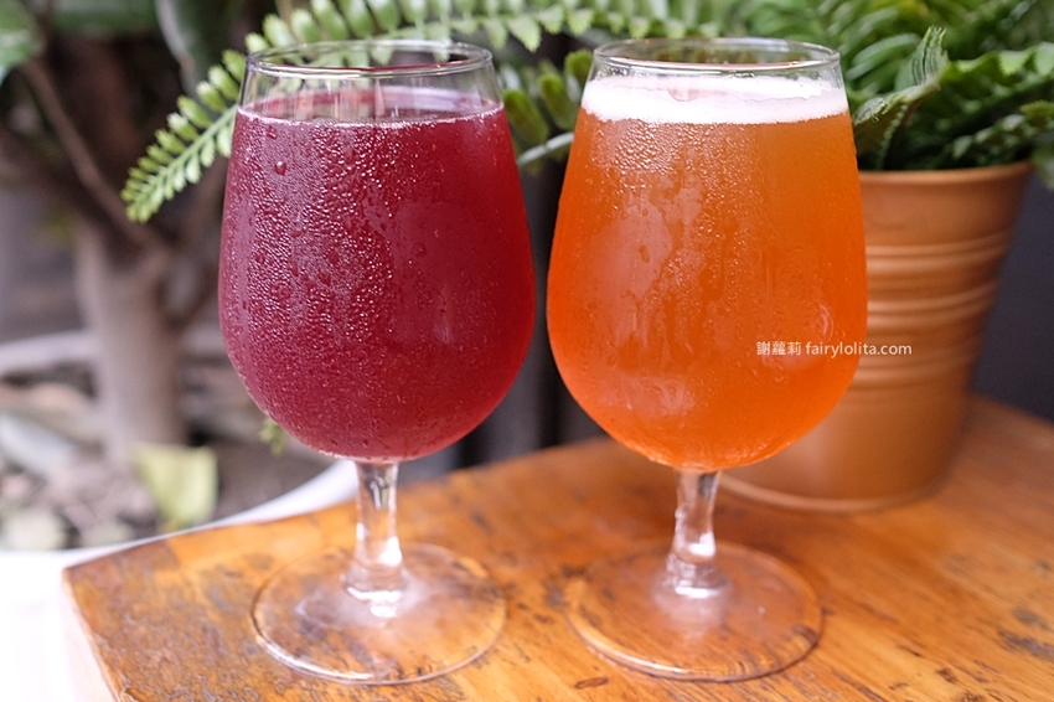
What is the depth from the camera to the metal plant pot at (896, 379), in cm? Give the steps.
Edges: (978, 168), (821, 510)
Real span across the line of sight: about 14.8 cm
Span in pixels = sqrt((978 - 821)^2 + (510 - 168)^2) = 376 px
Focal length: about 1020 px
Depth = focal length * real span / span in pixels = 1020 * 14.8 / 376 = 40.1 cm
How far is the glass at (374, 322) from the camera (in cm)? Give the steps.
Edges: (374, 39), (374, 685)
Real span across the line of sight: about 18.6 cm
Span in pixels = 685 - 39 = 646 px
Depth = focal length * real span / span in pixels = 1020 * 18.6 / 646 = 29.4 cm
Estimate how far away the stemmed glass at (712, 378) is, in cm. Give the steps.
Edges: (704, 40), (704, 681)
Real span across the line of sight: about 18.4 cm
Span in pixels = 681 - 40 = 641 px
Depth = focal length * real span / span in pixels = 1020 * 18.4 / 641 = 29.3 cm
